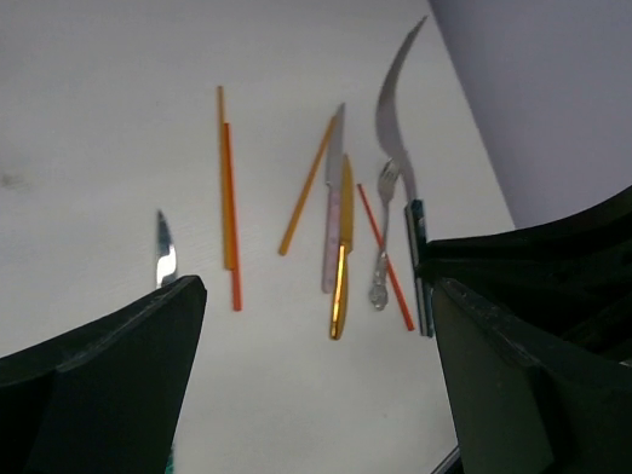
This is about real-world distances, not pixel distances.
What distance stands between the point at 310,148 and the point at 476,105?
0.372 meters

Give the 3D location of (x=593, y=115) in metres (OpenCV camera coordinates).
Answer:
(0.388, -0.170, 0.638)

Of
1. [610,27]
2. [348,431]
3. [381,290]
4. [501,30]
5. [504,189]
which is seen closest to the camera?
[348,431]

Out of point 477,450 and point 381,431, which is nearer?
point 477,450

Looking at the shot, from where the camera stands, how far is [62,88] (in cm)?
39.8

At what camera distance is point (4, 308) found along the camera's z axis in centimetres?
34.7

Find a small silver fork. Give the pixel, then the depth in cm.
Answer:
[383,237], 56.7 cm

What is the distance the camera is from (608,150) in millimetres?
637

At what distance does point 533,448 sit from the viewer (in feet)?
0.241

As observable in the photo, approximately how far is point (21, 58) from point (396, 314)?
441mm

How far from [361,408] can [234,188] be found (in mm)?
266

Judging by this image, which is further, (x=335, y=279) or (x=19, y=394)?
(x=335, y=279)

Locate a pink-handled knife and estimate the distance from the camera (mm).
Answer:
(332, 206), 531 mm

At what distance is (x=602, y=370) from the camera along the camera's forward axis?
73mm

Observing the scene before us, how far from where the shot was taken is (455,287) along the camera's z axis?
13.0 centimetres

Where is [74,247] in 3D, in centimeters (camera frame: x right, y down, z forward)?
(-19.1, 0.8, 38.1)

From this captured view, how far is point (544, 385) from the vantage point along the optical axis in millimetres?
70

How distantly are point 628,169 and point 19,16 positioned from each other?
0.718 metres

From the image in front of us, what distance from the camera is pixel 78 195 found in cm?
39.0
